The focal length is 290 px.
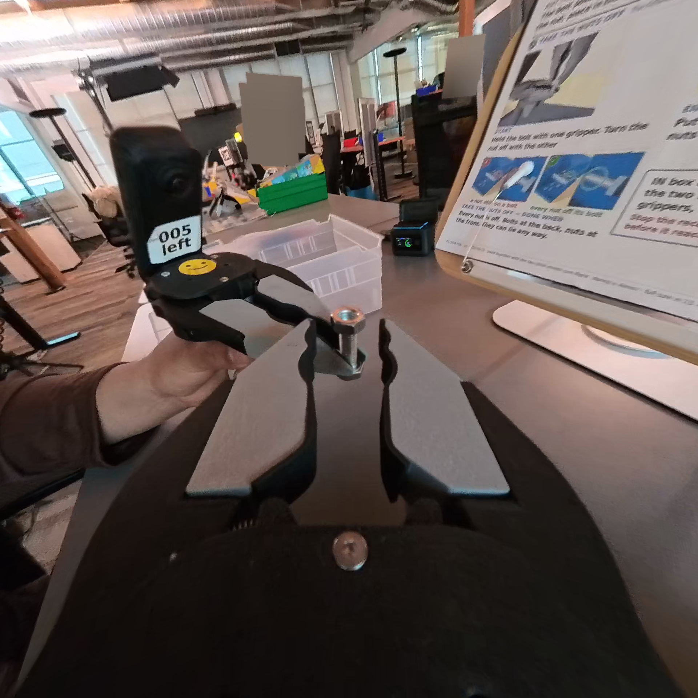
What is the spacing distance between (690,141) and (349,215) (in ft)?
2.724

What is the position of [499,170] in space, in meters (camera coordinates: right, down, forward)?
(0.139, -0.164, 0.270)

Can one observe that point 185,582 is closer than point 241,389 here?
Yes

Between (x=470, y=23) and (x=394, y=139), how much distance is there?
2593 millimetres

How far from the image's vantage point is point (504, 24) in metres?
0.597

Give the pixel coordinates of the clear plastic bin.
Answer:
[332,264]

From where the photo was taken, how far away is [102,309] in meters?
3.022

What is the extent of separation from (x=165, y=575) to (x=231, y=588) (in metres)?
0.011

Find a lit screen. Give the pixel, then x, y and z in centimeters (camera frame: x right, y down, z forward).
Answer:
(409, 241), at (11.3, -20.0, 54.5)

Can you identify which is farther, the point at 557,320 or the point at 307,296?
the point at 557,320

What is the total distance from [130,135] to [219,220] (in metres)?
1.330

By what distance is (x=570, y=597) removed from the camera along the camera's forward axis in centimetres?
4.8

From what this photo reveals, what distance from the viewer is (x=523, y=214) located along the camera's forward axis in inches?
9.80

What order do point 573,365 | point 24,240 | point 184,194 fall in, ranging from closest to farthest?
point 184,194
point 573,365
point 24,240

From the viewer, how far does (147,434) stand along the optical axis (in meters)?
0.317

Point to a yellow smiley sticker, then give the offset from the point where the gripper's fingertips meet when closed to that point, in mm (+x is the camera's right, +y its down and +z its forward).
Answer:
[197,267], offset (-111, -46, 62)

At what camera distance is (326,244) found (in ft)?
1.769

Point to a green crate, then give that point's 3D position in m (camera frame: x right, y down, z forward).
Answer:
(292,194), at (-0.227, -0.624, 1.185)

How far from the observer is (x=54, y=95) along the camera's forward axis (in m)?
4.757

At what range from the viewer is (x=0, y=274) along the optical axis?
4.105m

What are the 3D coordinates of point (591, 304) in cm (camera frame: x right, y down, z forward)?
(16.0, -2.9, 19.4)
